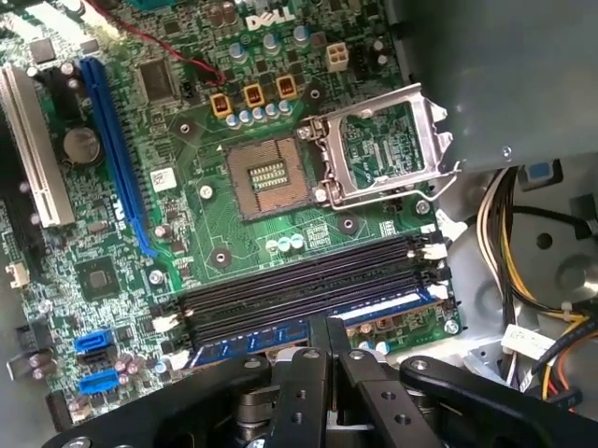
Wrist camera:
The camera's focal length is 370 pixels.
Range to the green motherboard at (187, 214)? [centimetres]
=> Approx. 21.0 cm
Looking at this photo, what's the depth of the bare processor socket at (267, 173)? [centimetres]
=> Approx. 20.8 cm
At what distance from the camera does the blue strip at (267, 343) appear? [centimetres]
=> Approx. 19.3 cm
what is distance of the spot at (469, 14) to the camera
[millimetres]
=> Approx. 144 mm
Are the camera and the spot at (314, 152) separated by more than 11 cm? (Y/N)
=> Y
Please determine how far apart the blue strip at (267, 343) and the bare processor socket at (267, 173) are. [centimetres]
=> Approx. 9.2 cm
